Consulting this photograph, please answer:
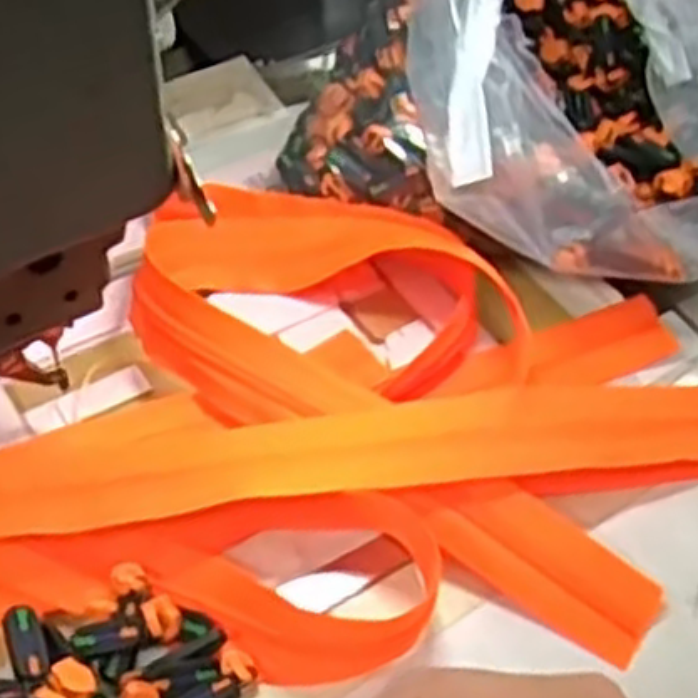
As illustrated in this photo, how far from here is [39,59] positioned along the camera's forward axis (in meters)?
0.26

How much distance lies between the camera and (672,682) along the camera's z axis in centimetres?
37.1

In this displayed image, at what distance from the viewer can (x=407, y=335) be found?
0.46 metres

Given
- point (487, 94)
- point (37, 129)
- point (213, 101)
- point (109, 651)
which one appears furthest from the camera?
point (213, 101)

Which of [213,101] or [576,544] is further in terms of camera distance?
[213,101]

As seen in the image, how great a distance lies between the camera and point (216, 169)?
1.714ft

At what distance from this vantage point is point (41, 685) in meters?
0.35

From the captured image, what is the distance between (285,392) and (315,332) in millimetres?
62

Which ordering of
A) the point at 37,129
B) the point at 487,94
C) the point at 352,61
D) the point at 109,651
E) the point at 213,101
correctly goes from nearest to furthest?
the point at 37,129
the point at 109,651
the point at 487,94
the point at 352,61
the point at 213,101

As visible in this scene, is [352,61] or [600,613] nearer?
[600,613]

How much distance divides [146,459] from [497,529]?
122 millimetres

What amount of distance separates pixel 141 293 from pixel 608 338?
18.8 cm

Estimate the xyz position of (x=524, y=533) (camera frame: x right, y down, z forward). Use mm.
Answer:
(61, 63, 385)

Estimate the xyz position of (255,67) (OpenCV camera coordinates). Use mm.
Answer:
(-47, -142, 563)

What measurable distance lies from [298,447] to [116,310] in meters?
0.12

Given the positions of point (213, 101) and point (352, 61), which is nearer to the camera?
point (352, 61)

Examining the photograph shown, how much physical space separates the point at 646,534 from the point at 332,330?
0.15 metres

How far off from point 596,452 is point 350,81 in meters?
0.18

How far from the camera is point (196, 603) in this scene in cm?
37.5

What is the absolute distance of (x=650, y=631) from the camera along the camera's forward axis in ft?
1.25

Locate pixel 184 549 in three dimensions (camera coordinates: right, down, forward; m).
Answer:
(-0.054, 0.066, 0.378)

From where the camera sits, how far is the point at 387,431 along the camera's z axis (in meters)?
0.39

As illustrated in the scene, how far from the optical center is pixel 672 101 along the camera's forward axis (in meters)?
0.44
